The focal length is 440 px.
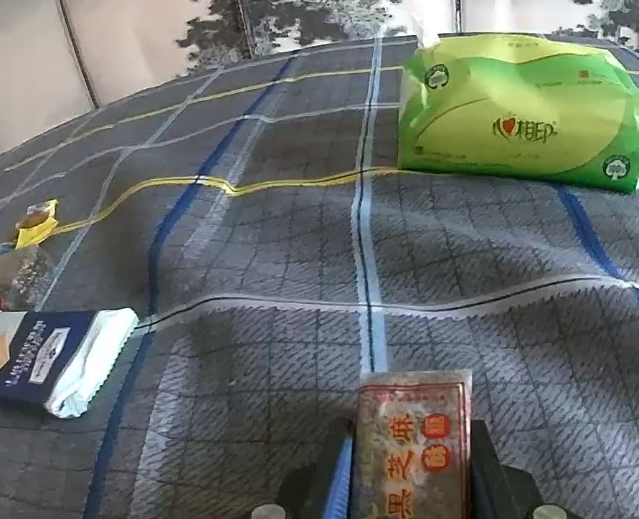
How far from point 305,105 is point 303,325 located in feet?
0.813

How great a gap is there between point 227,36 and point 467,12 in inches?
21.90

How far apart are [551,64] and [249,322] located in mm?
188

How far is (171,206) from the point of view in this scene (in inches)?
9.25

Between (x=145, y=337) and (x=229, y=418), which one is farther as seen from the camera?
(x=145, y=337)

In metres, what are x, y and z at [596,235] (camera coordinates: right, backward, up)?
(0.123, -0.170, 0.014)

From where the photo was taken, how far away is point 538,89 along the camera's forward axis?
0.615 ft

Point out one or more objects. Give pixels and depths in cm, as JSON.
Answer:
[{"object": "green tissue pack", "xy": [523, 114], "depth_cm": 18.8}, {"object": "brown sesame snack pack", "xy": [412, 465], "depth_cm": 9.5}, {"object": "blue-and-white packet", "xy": [43, 361], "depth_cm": 16.4}]

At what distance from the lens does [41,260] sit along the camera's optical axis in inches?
9.27

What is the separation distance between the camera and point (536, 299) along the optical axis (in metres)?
0.142

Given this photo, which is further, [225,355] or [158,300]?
[158,300]

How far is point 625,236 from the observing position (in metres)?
0.164

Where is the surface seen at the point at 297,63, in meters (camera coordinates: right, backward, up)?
(-0.034, -0.477, 0.227)

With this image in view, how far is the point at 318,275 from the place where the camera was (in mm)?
188

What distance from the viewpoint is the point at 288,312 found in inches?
6.26

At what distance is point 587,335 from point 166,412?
0.150 meters

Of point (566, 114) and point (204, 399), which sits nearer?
point (204, 399)

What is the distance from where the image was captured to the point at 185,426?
140mm
